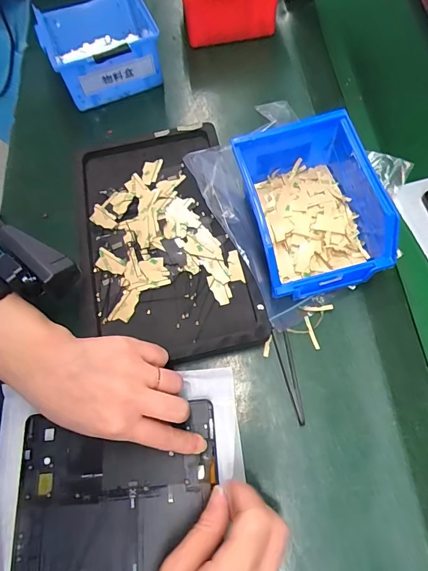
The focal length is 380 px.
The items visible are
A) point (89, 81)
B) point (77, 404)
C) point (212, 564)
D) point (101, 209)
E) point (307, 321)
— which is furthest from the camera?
point (89, 81)

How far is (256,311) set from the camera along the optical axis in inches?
12.68

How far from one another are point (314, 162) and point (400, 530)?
1.058ft

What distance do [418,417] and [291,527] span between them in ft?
0.431

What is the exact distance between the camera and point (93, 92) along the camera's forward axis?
1.526 feet

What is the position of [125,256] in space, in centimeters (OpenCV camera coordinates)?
(-8.5, -2.8, 36.1)

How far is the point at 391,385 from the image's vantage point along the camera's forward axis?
0.310 m

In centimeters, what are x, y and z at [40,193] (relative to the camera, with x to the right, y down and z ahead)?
(-20.7, -11.0, 44.8)

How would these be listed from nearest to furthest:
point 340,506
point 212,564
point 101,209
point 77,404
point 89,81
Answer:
1. point 212,564
2. point 77,404
3. point 340,506
4. point 101,209
5. point 89,81

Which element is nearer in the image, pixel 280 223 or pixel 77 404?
pixel 77 404

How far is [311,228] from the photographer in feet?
1.122

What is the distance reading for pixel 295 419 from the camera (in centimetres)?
30.6

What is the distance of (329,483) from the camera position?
28.9cm

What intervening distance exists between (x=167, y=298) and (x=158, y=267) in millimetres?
31

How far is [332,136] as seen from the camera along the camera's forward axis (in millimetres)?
349

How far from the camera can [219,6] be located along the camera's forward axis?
47.7cm

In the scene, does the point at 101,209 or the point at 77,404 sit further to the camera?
the point at 101,209

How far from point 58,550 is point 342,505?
215mm

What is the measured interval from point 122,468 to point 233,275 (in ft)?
0.612

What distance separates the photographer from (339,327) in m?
0.332

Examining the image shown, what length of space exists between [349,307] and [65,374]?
239 millimetres

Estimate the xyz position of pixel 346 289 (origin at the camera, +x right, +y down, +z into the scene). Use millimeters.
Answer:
(121, 4, 343)

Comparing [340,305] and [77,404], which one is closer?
[77,404]
